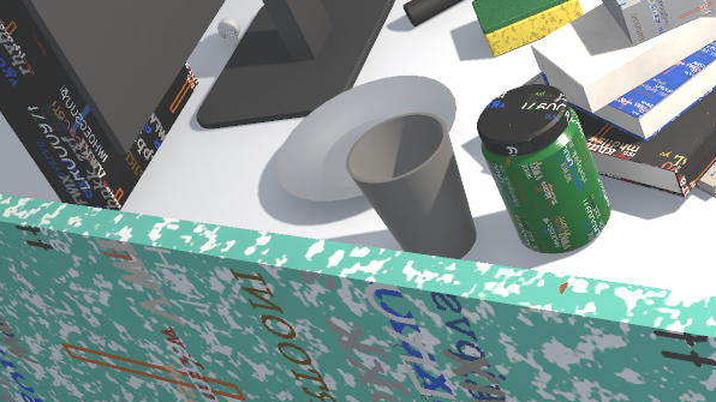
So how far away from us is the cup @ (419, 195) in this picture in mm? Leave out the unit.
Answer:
1012
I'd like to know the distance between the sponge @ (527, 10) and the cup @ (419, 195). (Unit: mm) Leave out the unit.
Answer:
303
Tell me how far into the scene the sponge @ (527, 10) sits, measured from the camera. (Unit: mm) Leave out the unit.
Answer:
1241
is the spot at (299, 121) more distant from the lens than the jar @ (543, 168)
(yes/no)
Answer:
yes
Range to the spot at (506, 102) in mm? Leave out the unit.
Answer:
998
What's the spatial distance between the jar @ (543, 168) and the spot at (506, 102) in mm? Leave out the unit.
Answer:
61
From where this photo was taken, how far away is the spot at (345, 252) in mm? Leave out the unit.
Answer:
635
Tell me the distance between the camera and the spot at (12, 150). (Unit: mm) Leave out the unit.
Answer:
1496
